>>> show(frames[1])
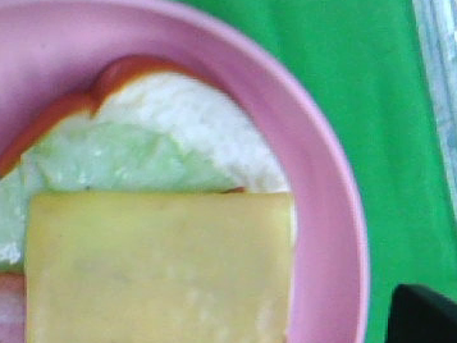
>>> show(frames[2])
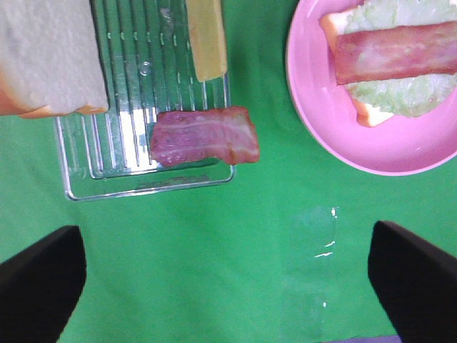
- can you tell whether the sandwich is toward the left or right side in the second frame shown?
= right
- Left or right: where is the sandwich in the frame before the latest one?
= left
